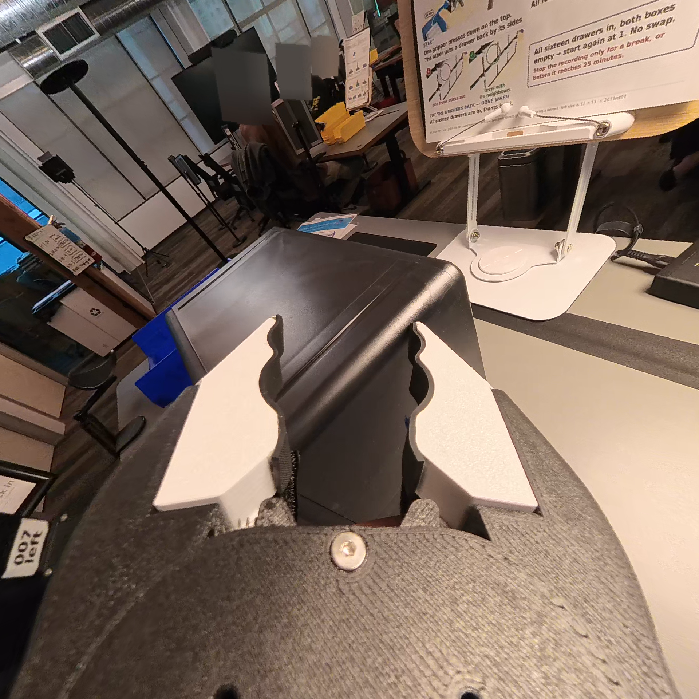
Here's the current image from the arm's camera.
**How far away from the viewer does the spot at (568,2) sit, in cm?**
Its depth is about 25.4 cm.

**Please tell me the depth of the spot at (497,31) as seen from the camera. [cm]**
Estimated at 30.2 cm.

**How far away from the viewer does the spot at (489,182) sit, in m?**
Roughly 2.290 m from the viewpoint.

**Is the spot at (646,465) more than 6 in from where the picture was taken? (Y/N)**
Y.

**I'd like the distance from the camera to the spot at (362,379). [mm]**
About 147 mm from the camera.

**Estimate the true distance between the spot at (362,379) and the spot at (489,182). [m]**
Looks like 2.741 m.

